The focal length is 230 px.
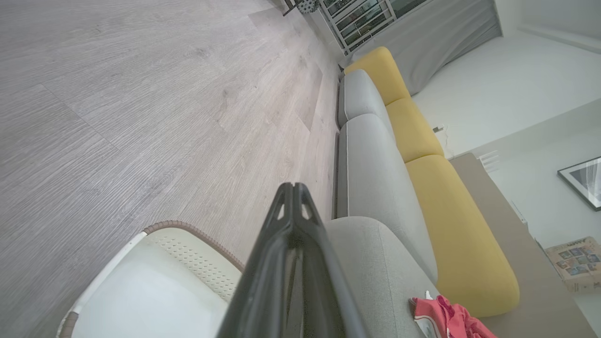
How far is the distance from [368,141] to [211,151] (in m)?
1.053

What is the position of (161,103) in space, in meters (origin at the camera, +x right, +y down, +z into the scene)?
(-0.378, -0.158, 0.628)

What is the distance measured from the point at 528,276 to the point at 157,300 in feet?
5.648

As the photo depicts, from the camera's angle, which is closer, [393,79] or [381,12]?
[393,79]

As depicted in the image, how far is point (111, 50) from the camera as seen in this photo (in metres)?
0.563

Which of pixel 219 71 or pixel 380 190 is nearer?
pixel 219 71

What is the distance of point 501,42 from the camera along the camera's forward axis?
2939 mm

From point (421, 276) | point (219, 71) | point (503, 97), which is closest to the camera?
point (421, 276)

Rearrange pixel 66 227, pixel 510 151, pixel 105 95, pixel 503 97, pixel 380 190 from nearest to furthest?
1. pixel 66 227
2. pixel 105 95
3. pixel 380 190
4. pixel 510 151
5. pixel 503 97

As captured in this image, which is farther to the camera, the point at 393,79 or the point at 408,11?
the point at 408,11

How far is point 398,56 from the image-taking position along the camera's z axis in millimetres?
3263

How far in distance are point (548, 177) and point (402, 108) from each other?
1.421 m

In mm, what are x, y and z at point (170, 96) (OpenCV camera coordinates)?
(-374, -190, 663)

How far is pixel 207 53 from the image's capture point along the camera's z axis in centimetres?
89.7

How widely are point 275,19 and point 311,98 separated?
70.6 centimetres

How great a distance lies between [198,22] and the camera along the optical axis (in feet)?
3.029

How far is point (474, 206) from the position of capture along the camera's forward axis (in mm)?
1434

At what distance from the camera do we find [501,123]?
206.3cm

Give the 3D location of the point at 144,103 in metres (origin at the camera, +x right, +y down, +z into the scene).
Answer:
(-0.399, -0.151, 0.587)

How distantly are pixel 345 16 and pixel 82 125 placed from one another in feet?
12.227

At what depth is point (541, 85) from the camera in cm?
208.2

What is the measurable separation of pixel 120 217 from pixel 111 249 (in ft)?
0.204

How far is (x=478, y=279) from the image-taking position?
1.087 m
